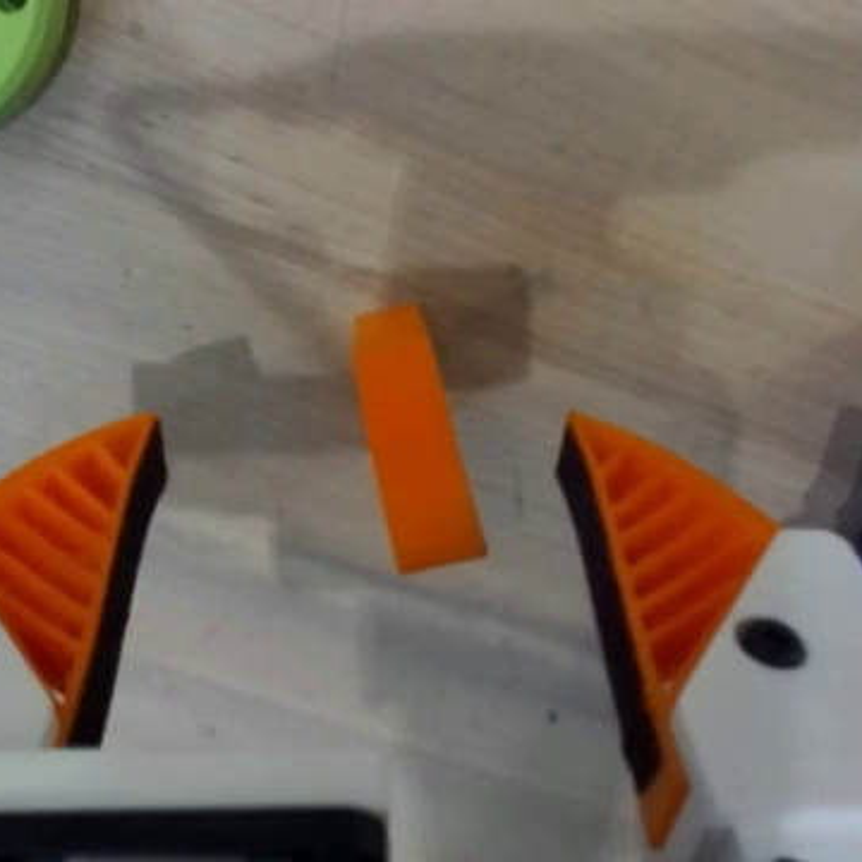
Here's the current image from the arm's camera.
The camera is 26.1 cm above the table.
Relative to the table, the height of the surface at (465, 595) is 0.0 cm.
